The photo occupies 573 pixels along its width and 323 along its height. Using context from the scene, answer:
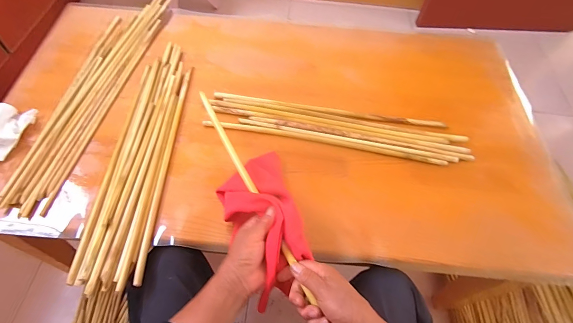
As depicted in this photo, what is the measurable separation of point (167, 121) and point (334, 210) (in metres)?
0.350

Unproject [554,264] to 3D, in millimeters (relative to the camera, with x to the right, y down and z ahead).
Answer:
(415, 161, 517)

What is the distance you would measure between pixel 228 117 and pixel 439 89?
0.458 m

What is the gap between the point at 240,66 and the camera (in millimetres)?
722

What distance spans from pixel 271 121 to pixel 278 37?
0.265 m

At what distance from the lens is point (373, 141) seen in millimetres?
619

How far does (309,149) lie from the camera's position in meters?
0.593

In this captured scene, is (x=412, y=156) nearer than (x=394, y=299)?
No

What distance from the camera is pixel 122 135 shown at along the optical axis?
0.570 m

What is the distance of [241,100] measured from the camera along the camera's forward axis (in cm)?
64.1

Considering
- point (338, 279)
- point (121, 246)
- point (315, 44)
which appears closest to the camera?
point (338, 279)

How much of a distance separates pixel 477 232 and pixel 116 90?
2.356 feet

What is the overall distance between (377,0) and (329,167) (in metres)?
1.246

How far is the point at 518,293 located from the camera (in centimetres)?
84.6

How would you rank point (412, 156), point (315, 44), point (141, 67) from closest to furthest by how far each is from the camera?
point (412, 156)
point (141, 67)
point (315, 44)

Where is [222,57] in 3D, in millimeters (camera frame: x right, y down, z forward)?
(-148, -234, 721)

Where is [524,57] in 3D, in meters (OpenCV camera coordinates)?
(1.024, -0.448, 1.467)

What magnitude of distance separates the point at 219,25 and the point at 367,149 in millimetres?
475

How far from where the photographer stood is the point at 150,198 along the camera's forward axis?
51.0 cm

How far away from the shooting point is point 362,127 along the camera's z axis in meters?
0.629

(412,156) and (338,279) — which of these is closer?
(338,279)

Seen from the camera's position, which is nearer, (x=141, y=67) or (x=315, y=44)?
(x=141, y=67)

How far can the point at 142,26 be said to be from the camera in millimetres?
726
